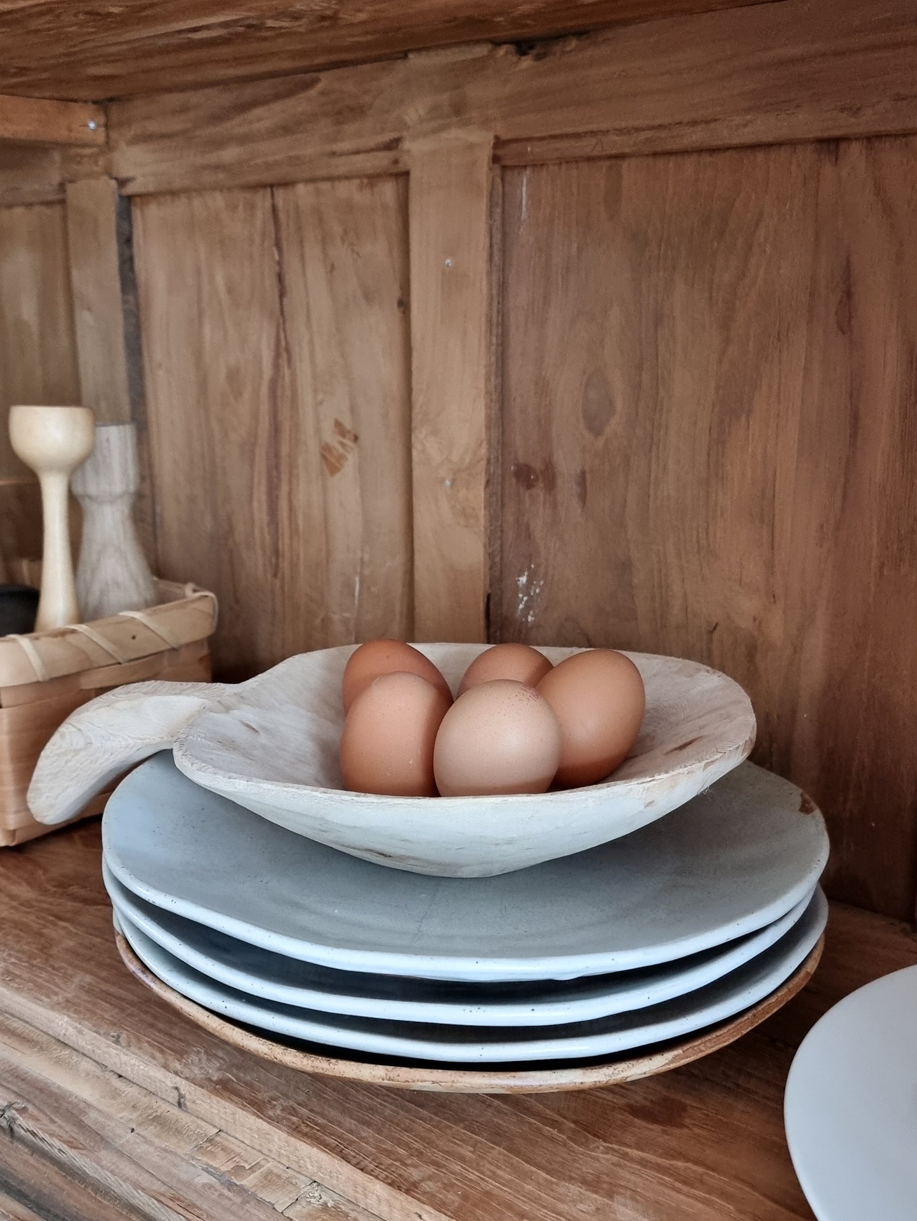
Which of these is closer to the viewer: the grey ceramic plate at 474,916 or the wooden candlestick holder at 54,470?
a: the wooden candlestick holder
b: the grey ceramic plate
Answer: b
Determine the distance from the speckled eggshell at 594,713 to the grey ceramic plate at 474,916.
a: 0.091 meters
b: 0.627 meters
c: 0.329 meters
d: 0.173 meters
Answer: a
What is the length of the speckled eggshell at 594,713 at its widest or tallest, whichever is longer?
a: 0.080 meters
b: 0.033 meters
c: 0.051 meters
d: 0.021 meters
Answer: c
How long is the grey ceramic plate at 474,916 in actual size?
a: 0.749 meters
b: 0.256 meters
c: 0.438 meters
Answer: b
